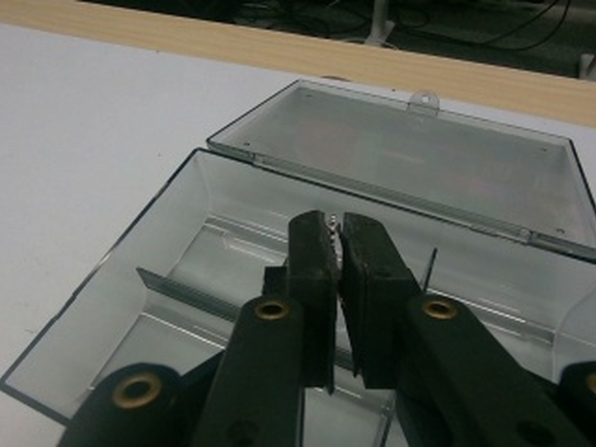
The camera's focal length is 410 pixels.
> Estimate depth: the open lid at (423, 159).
I'd estimate 249 mm.
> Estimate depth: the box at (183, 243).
I'd estimate 211 mm.
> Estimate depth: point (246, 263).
I'd estimate 210 mm.
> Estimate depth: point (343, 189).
I'd estimate 180 mm.
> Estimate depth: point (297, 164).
I'd estimate 187 mm.
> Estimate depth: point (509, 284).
I'd estimate 191 mm.
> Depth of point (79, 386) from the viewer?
167 mm, roughly.
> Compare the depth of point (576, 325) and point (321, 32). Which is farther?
Point (321, 32) is deeper.
